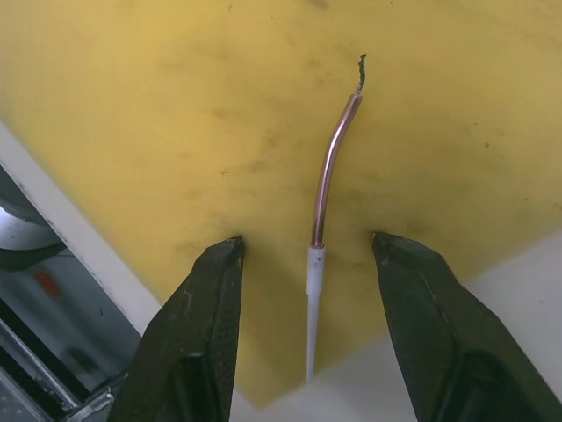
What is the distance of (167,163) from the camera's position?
9.9cm

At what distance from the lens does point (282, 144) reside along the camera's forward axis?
3.84 inches

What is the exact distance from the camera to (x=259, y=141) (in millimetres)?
97

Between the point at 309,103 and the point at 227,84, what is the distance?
2.3cm

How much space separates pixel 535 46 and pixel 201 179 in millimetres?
100

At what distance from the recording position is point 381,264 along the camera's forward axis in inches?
3.40

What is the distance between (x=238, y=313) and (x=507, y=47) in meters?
0.10

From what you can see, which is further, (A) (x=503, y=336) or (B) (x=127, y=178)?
(B) (x=127, y=178)

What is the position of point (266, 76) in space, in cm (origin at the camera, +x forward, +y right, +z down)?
(9.6, -0.4, -3.7)

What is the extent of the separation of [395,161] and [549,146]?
0.04 m

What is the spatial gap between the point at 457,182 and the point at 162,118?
85mm

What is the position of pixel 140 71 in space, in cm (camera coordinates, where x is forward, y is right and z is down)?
(9.6, -4.0, -3.9)

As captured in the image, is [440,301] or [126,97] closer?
[440,301]

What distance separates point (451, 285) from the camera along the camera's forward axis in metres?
0.07

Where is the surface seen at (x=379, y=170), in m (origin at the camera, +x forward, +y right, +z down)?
(0.097, 0.027, -0.011)

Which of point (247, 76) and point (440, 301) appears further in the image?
point (247, 76)

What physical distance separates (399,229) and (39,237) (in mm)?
251

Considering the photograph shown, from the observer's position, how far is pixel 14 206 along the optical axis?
0.705 ft

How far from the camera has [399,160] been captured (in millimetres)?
96

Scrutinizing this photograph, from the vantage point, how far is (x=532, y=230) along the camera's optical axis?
0.319ft

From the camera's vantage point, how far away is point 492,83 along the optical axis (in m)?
0.09
